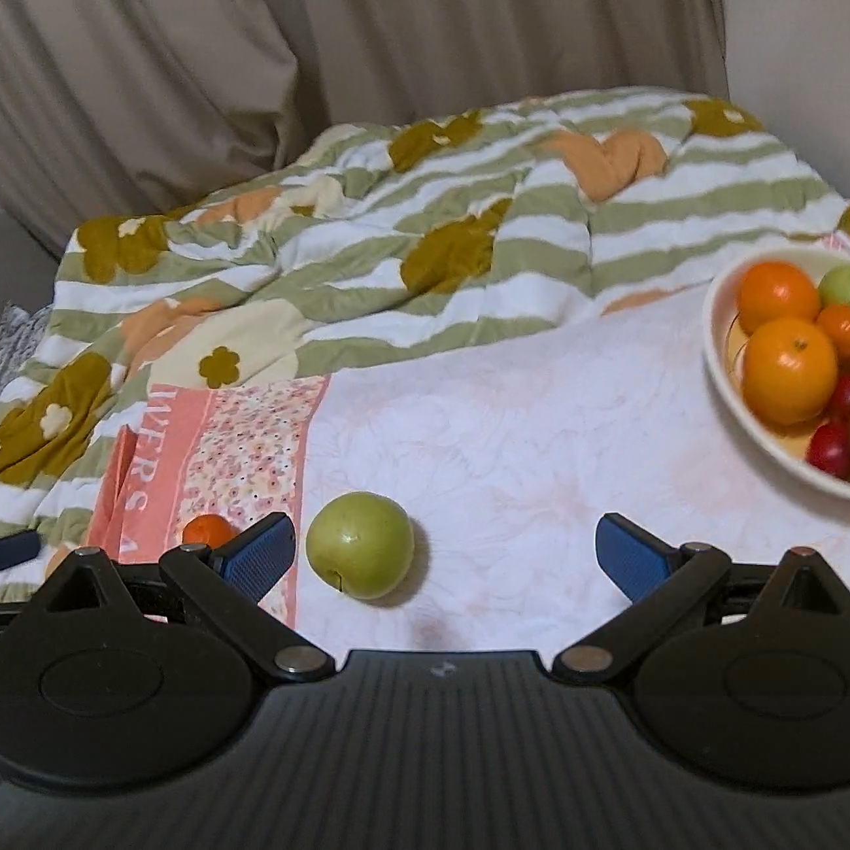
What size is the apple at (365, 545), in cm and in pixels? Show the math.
True span ~ 5.4 cm
Endpoints: (313, 519), (410, 568)
Span in the image = sqrt((410 - 313)**2 + (568 - 519)**2) = 109 px
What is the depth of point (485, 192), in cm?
77.5
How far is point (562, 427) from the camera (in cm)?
27.8
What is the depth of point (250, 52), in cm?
86.8
